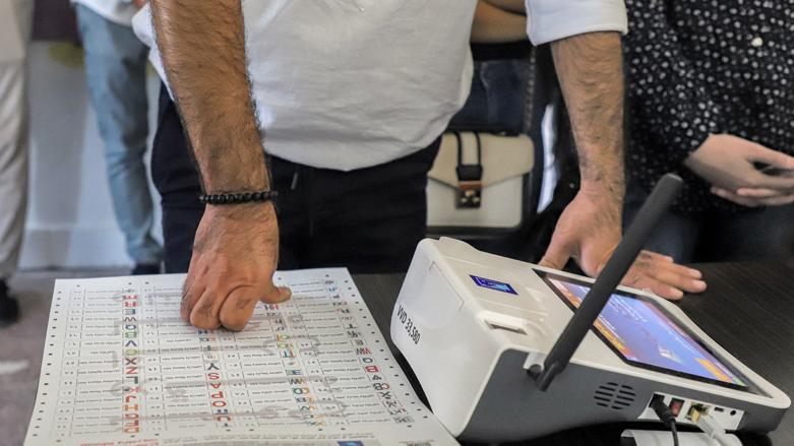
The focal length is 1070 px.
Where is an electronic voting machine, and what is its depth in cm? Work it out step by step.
Position in the image: (520, 331)
Edge pixels: (394, 316), (788, 401)
Span in pixels = sqrt((788 - 394)^2 + (401 - 316)^2) = 403 px
Physical span ≈ 34.2 cm
Depth = focal length * physical span / span in pixels = 1070 * 34.2 / 403 = 90.8 cm
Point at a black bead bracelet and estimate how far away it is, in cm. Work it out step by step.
Position in the image: (238, 198)
Edge pixels: (198, 200), (278, 194)
Span in pixels = sqrt((278 - 198)^2 + (200 - 194)^2) = 80 px
Physical span ≈ 7.7 cm
Depth = focal length * physical span / span in pixels = 1070 * 7.7 / 80 = 103.0 cm
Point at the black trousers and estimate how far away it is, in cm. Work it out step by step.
Position in the image: (304, 206)
Edge pixels: (156, 186), (424, 223)
Span in pixels = sqrt((424 - 156)^2 + (223 - 186)^2) = 271 px
Physical span ≈ 33.1 cm
Depth = focal length * physical span / span in pixels = 1070 * 33.1 / 271 = 130.7 cm
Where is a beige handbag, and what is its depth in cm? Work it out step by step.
Position in the image: (479, 181)
Edge pixels: (427, 218), (532, 143)
Span in pixels = sqrt((532 - 427)^2 + (218 - 143)^2) = 129 px
Physical span ≈ 21.2 cm
Depth = focal length * physical span / span in pixels = 1070 * 21.2 / 129 = 175.8 cm
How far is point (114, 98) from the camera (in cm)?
221.1
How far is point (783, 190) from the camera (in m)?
1.482
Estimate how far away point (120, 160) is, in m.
2.301
